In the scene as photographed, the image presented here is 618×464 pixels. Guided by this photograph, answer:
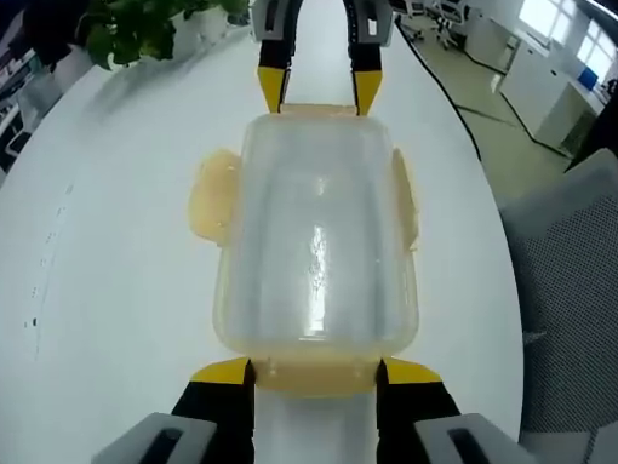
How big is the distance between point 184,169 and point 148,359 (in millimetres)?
206

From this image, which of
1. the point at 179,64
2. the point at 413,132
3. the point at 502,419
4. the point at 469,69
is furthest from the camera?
the point at 469,69

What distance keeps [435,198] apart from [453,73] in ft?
8.767

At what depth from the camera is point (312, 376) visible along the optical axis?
0.346ft

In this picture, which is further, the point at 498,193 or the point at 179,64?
the point at 498,193

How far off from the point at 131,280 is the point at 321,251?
0.621ft

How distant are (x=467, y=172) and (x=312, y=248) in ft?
0.738

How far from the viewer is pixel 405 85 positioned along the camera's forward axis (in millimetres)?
357

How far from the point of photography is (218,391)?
0.247ft

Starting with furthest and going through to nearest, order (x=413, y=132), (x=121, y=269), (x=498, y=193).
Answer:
(x=498, y=193) > (x=413, y=132) > (x=121, y=269)

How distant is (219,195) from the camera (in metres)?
0.137

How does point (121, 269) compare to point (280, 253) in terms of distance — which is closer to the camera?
point (280, 253)

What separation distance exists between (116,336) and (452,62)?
3.307 metres

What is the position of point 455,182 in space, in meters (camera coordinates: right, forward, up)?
(0.167, 0.258, 0.059)

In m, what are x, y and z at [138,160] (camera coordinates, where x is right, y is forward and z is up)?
(-0.231, 0.282, 0.097)

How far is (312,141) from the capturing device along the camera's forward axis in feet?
0.693

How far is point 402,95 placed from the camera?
341 millimetres

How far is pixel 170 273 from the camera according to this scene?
210 mm

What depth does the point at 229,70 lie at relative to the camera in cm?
38.1

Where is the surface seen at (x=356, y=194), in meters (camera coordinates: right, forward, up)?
(0.038, 0.203, 0.030)

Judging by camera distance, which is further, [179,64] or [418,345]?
[179,64]

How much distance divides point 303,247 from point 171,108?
0.338 meters

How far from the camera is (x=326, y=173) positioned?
207 millimetres
